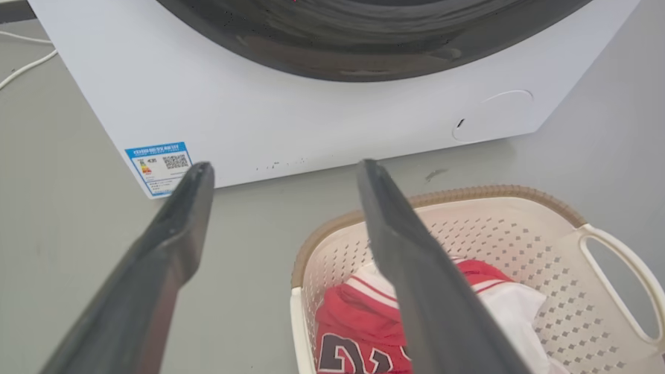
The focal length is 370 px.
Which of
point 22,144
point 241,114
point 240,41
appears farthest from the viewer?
point 22,144

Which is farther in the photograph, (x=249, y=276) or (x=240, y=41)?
(x=249, y=276)

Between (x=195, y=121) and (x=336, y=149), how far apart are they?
0.660 ft

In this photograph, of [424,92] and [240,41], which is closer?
[240,41]

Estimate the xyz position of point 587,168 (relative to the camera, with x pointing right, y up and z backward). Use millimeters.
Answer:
(407, 31, -622)

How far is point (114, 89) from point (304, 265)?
0.248 metres

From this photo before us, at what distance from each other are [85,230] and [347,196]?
1.282 ft

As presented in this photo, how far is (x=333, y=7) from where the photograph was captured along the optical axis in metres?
0.291

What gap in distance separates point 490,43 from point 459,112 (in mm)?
158

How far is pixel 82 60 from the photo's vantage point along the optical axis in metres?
0.292

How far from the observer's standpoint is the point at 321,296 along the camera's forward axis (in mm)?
438

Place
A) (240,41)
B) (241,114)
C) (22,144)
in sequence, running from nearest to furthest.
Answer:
(240,41), (241,114), (22,144)

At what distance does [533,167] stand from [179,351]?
1.904ft

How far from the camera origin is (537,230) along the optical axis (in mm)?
424

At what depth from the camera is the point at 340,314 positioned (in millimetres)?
429

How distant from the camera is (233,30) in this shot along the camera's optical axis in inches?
10.77

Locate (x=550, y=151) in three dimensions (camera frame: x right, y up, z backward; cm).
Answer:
(36.1, 6.0, -63.9)

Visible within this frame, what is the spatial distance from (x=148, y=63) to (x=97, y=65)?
4.4 cm

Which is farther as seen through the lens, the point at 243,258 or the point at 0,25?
the point at 0,25

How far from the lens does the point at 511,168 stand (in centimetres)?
61.6

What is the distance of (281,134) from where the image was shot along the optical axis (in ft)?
1.487

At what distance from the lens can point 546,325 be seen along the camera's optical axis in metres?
0.444

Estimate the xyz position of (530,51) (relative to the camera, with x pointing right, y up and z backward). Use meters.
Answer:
(0.233, 0.160, -0.439)
